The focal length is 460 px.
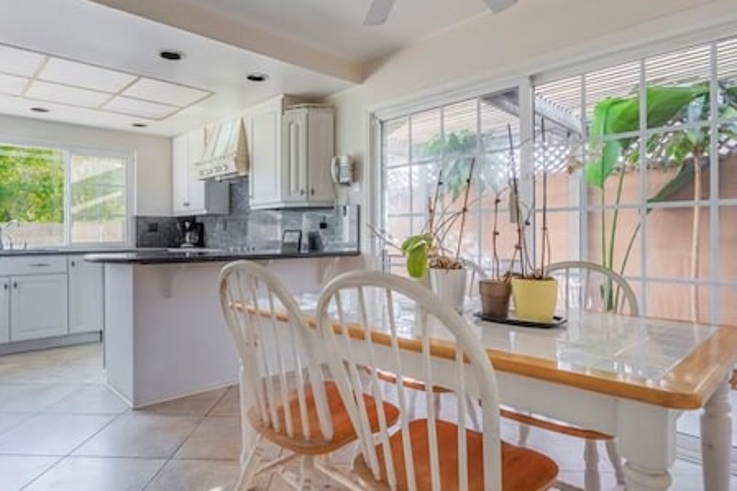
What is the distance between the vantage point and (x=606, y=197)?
8.24 ft

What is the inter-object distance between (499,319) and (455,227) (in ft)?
5.69

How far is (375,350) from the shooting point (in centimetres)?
125

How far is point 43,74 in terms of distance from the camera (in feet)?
9.96

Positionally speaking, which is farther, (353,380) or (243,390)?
(243,390)

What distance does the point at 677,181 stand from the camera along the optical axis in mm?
2299

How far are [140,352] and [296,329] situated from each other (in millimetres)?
1774

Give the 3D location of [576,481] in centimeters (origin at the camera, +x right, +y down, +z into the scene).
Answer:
(84, 97, 198)

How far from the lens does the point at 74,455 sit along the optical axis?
6.36 ft

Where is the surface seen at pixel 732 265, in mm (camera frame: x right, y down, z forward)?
(1567, 86, 2173)

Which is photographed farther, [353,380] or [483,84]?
[483,84]

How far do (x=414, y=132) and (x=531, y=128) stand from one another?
90 centimetres

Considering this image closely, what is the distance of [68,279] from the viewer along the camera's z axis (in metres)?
3.96

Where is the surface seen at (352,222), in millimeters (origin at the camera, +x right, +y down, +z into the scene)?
(-150, -183, 3654)

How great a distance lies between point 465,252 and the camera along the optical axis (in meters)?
3.08

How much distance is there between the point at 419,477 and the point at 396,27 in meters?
2.76

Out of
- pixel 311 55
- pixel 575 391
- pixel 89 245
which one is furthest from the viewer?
pixel 89 245

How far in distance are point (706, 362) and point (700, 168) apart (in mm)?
1555

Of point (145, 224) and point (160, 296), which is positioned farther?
point (145, 224)

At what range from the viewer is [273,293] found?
1209 mm

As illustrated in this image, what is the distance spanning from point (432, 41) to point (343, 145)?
104cm

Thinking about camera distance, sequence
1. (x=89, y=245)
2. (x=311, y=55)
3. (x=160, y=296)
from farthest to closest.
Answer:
1. (x=89, y=245)
2. (x=311, y=55)
3. (x=160, y=296)

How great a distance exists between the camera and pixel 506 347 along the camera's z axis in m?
1.11
